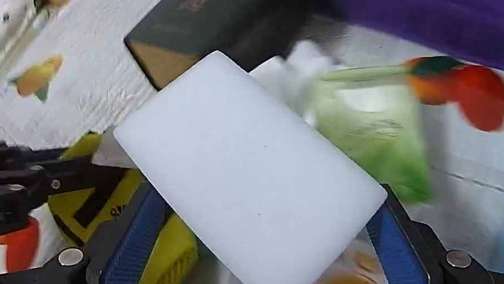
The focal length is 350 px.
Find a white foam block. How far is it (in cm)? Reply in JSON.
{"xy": [247, 183], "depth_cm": 10.2}
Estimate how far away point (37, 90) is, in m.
0.305
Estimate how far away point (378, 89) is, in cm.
17.6
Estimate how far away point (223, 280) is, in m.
0.156
